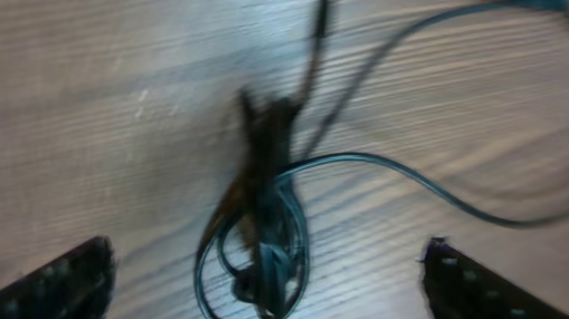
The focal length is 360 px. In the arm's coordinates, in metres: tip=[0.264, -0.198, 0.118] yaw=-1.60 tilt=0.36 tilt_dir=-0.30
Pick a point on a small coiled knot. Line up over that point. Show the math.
Small coiled knot: at (271, 206)
Going straight down, the gripper lands at: (250, 162)
Gap right in the picture ≈ 0.012 m
Gap up in the picture ≈ -0.025 m
Picture right, in the arm's axes = (cos(yaw), sin(yaw)) = (cos(-1.60), sin(-1.60)) = (-0.029, -1.000)
Picture up, in the arm's axes = (-sin(yaw), cos(yaw)) = (1.000, -0.029)
Move = gap right × picture right + gap up × picture up = 0.012 × (-0.029, -1.000) + (-0.025) × (1.000, -0.029) = (-0.025, -0.011) m
Goal = tip + move = (0.264, -0.198) + (-0.025, -0.011) = (0.239, -0.209) m
Distance to move = √((-0.025)² + (-0.011)²) = 0.027 m
Lined up before the move (within 0.02 m)? 0.027 ≥ 0.02, so no
